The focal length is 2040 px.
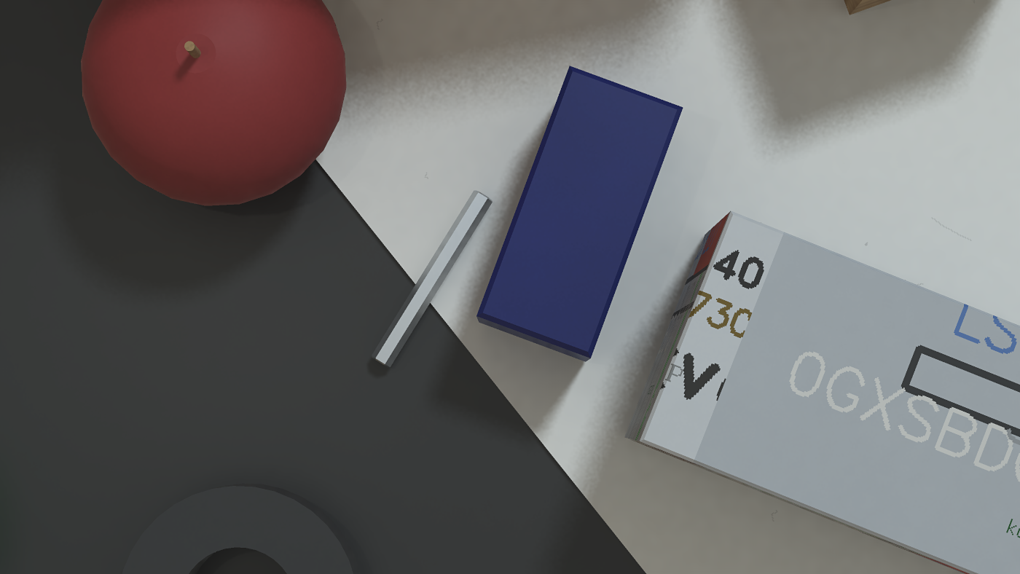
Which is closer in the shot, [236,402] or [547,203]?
[547,203]

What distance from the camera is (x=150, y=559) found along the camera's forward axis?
55.1 cm

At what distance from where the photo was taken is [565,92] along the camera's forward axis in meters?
0.535

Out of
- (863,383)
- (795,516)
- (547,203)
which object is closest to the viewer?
(863,383)

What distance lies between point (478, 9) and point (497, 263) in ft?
0.280

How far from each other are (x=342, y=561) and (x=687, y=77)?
166mm

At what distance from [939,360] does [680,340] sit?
0.064 metres

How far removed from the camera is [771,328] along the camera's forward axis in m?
0.502

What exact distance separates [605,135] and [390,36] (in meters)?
0.080

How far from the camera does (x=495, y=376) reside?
57.1cm

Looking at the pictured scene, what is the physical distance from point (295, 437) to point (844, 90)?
183mm

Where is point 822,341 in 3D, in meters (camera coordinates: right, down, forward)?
(0.077, 0.013, 0.501)

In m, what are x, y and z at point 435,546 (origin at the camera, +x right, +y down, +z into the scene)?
(-0.021, 0.073, 0.570)

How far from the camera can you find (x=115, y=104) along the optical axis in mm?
519

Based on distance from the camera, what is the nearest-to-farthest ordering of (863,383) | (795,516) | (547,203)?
(863,383) < (547,203) < (795,516)

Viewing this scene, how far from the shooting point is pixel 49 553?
570mm

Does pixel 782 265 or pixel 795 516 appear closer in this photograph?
pixel 782 265

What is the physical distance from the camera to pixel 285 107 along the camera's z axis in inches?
20.46

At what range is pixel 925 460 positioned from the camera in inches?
19.67

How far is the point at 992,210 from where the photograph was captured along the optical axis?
1.883 ft

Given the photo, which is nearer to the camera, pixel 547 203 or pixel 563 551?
pixel 547 203

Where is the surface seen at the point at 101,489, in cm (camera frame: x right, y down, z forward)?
(-11.5, 5.7, 57.1)

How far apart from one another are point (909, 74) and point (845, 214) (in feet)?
0.144
